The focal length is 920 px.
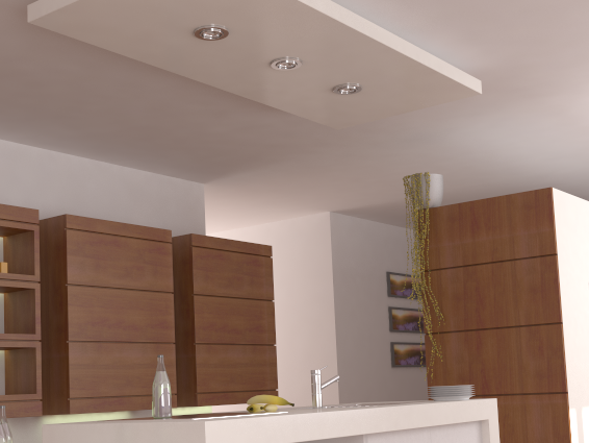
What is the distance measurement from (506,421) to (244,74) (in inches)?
103

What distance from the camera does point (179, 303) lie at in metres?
6.44

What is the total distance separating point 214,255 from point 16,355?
5.67 feet

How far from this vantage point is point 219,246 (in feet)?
21.8

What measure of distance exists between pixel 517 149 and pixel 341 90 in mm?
2343

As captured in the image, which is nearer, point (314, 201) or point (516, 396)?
point (516, 396)

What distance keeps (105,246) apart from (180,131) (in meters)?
0.86

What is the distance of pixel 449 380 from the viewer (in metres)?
5.70

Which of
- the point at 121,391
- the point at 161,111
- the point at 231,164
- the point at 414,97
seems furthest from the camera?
the point at 231,164

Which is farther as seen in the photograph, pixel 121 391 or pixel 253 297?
pixel 253 297

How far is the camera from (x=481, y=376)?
5577mm

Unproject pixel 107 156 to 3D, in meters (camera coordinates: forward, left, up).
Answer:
(6.26, 1.26, 0.43)

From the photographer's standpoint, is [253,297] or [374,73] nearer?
[374,73]

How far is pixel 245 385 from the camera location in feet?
21.8

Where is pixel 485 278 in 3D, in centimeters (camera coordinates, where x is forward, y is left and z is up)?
(564, -117, -35)

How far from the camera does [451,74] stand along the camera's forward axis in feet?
15.0

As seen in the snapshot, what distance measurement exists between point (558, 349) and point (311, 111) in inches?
77.9

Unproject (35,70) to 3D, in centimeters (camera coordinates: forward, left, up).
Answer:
(459, 127, 74)

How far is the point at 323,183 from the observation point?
738 cm

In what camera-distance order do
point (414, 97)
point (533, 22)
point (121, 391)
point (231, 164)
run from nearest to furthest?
point (533, 22)
point (414, 97)
point (121, 391)
point (231, 164)

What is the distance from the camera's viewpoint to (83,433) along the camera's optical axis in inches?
127

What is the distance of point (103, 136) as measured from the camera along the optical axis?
576 cm

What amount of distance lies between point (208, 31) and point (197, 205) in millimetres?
3294
